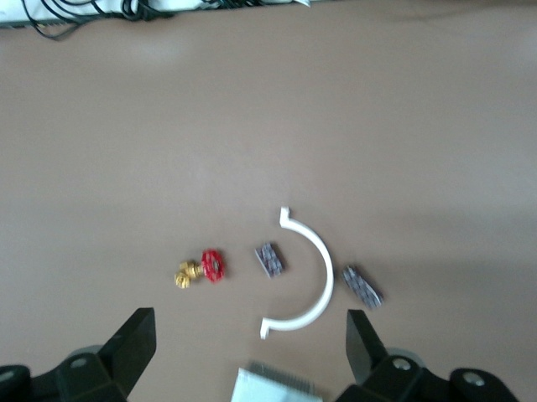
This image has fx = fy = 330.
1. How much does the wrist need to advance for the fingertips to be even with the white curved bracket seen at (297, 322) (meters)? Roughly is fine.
0.30 meters
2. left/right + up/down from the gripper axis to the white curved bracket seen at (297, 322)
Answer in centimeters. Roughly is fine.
5 centimeters right and 14 centimeters down
